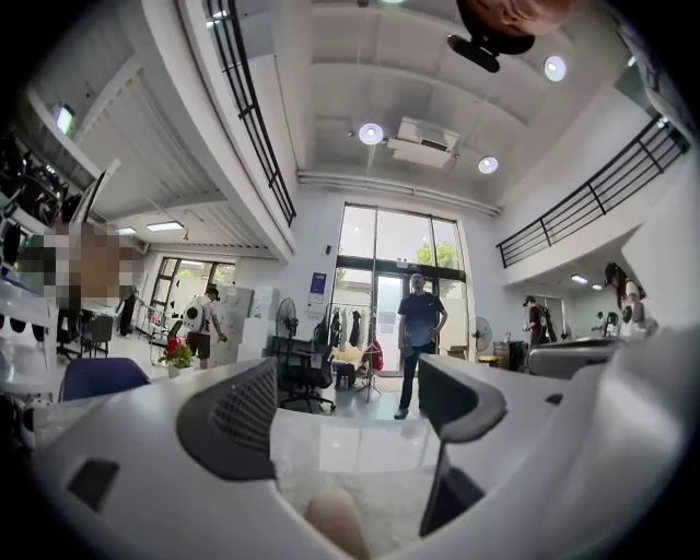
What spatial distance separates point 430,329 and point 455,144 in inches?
201.23

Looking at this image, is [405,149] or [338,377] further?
[405,149]

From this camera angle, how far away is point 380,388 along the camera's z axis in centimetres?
270.4

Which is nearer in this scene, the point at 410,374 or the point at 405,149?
the point at 410,374

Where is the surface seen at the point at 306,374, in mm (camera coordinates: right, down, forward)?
(-532, 1158, 1811)

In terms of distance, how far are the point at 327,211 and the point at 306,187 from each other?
1.11m

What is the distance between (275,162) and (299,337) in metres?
3.50

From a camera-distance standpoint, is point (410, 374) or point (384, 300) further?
point (384, 300)

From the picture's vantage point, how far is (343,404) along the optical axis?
200.6cm

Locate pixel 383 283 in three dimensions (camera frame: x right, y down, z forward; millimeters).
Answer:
(825, 113, 4119)

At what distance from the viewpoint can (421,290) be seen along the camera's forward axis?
2.06m

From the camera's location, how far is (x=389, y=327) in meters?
3.84

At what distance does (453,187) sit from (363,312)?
16.861ft

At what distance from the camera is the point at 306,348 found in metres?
3.10

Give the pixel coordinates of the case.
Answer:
(336,524)

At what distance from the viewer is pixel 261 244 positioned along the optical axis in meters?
3.51

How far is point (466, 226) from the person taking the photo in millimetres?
4416

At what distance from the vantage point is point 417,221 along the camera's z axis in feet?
15.57
